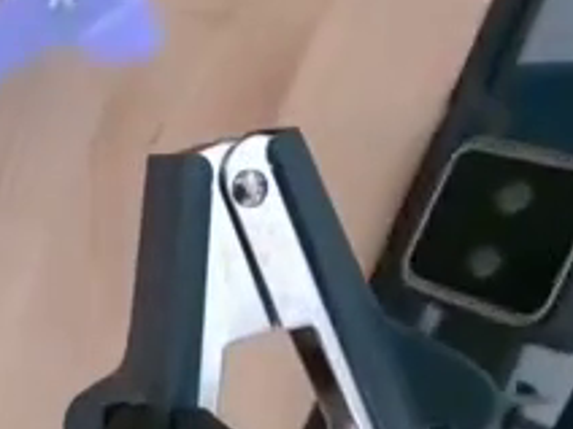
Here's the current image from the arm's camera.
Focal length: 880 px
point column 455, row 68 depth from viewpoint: 10.6 inches
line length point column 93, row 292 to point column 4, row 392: 1.2 inches
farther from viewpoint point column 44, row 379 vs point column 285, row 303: Point column 44, row 379
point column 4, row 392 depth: 7.5 inches
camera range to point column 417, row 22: 10.0 inches
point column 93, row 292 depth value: 7.9 inches
